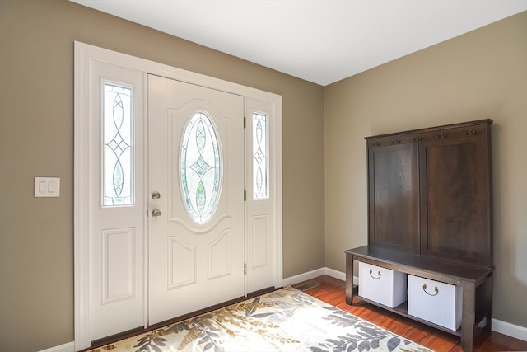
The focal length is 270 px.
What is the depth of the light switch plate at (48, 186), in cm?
185.7
